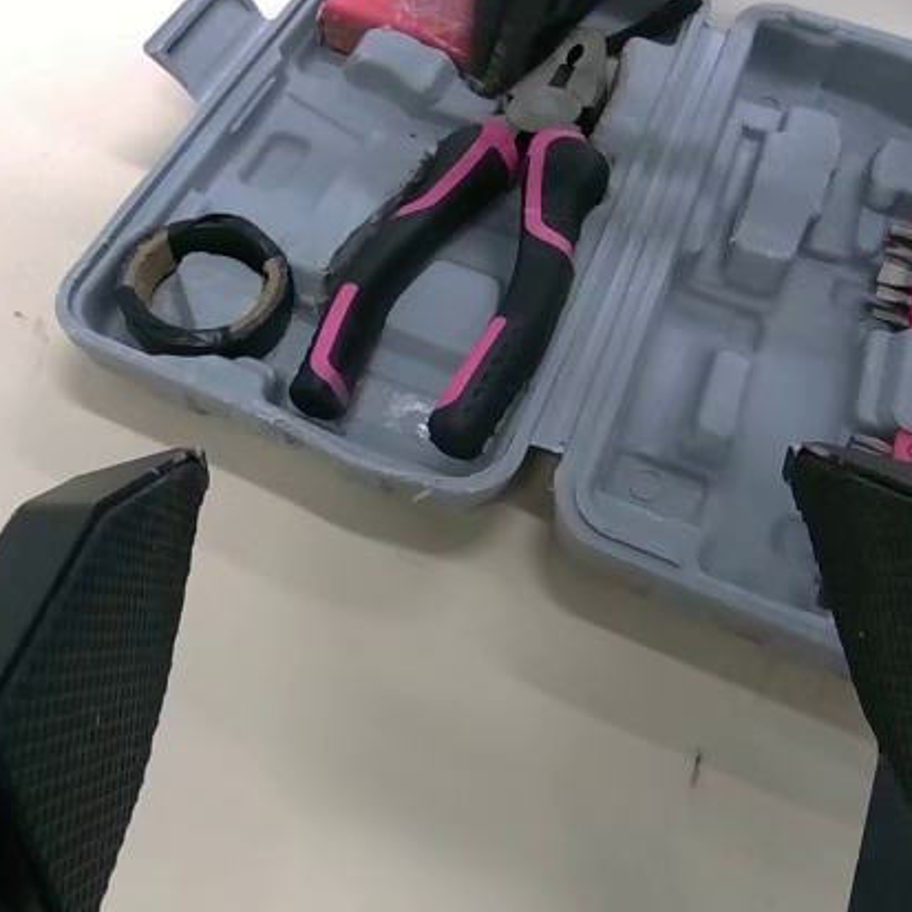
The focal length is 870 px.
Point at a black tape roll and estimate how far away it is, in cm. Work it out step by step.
Position in the image: (226, 235)
Edges: (118, 285), (292, 285)
Apparent span = 292 - 118 = 174 px
Physical span: about 4.5 cm
Depth = focal length * physical span / apparent span = 870 * 4.5 / 174 = 22.5 cm
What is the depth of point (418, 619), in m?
0.191
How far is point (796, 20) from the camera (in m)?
0.263
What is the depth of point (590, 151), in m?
0.234
